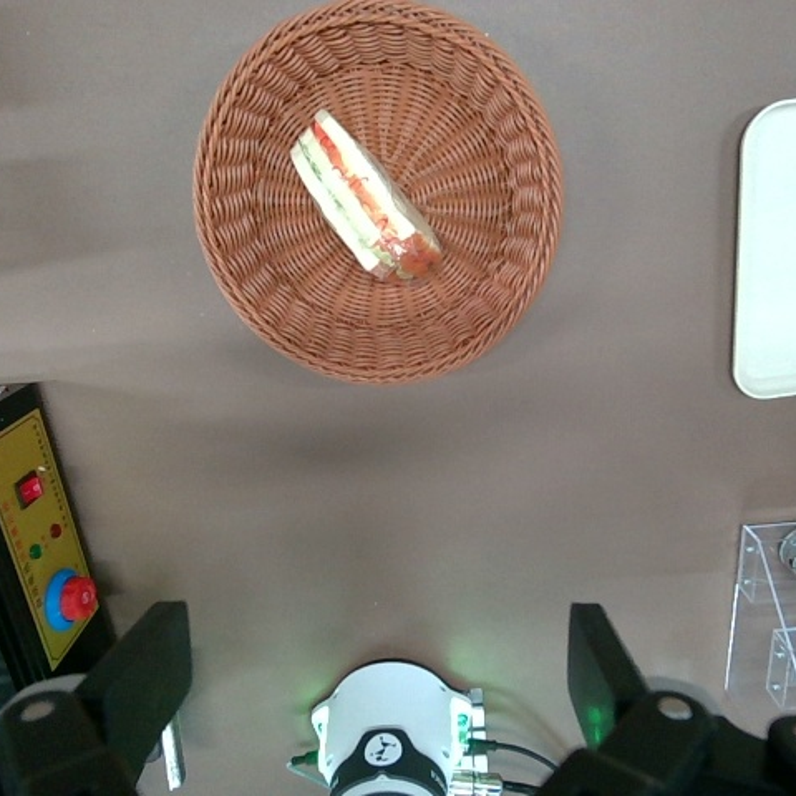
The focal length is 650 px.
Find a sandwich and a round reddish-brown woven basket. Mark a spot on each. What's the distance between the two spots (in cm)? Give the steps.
Sandwich: at (365, 196), depth: about 46.1 cm
Round reddish-brown woven basket: at (262, 282), depth: about 55.7 cm
Gap across the image: about 10.8 cm
Depth gap = 55.7 - 46.1 = 9.6 cm
Straight-line distance = sqrt(gap across the image^2 + depth gap^2) = sqrt(10.8^2 + 9.6^2) = 14.4 cm
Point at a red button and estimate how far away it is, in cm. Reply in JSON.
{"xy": [32, 490], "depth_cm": 58.8}
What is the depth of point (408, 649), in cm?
73.5
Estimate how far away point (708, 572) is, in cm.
70.4
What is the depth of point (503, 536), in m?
0.68
